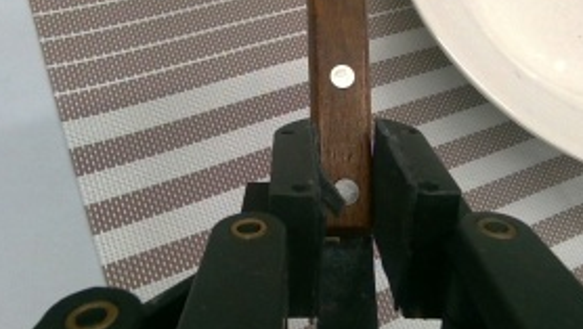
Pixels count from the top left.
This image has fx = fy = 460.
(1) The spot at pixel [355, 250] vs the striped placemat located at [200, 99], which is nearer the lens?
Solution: spot at pixel [355, 250]
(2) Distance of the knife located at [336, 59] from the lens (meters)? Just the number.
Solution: 0.099
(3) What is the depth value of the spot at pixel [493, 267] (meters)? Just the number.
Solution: 0.064
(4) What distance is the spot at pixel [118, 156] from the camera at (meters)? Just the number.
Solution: 0.174
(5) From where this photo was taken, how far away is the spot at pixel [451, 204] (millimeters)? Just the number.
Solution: 75
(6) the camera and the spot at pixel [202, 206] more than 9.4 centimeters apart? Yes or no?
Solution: Yes.
